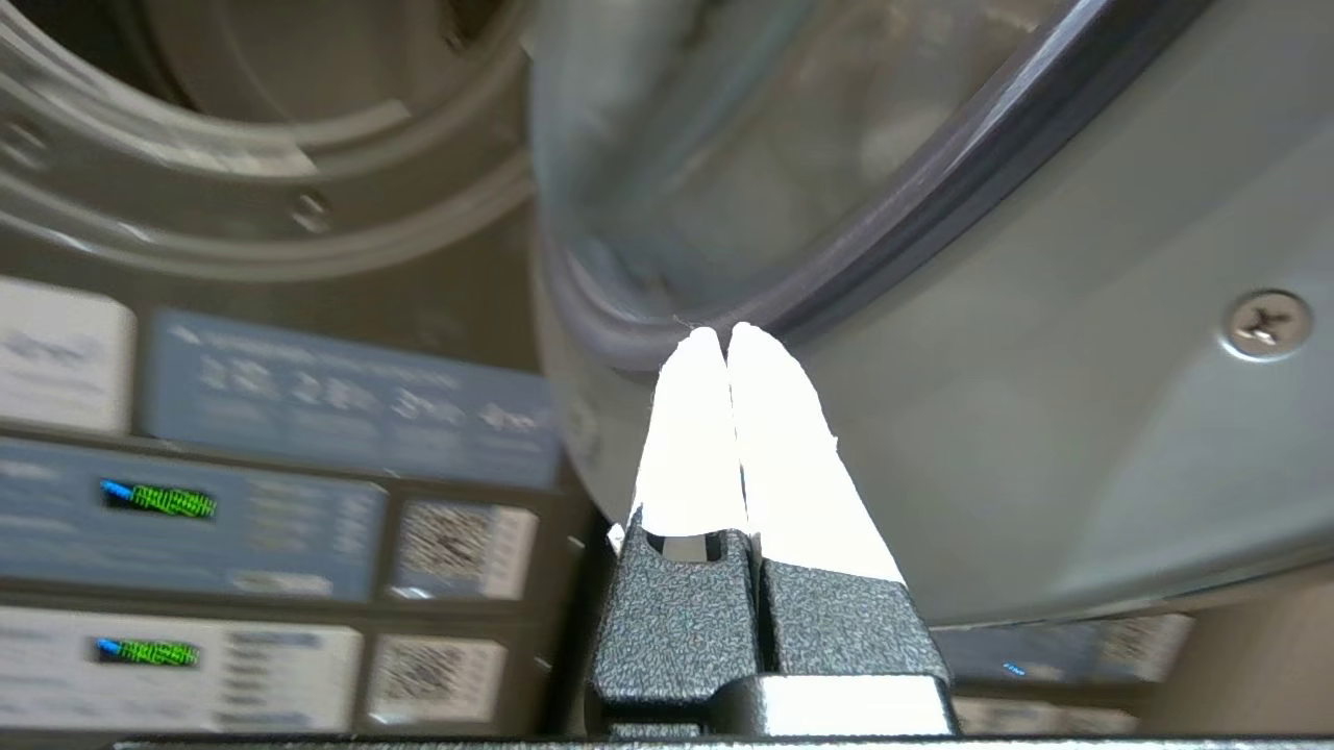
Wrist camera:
In the image, is the QR code sticker at pixel (x=446, y=532) down or up with respect to the QR-code sticker at pixel (x=438, y=673)? Return JSON. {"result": "up"}
Is a finger opening of 6 inches too small for the QR code sticker at pixel (x=446, y=532)? Return JSON. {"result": false}
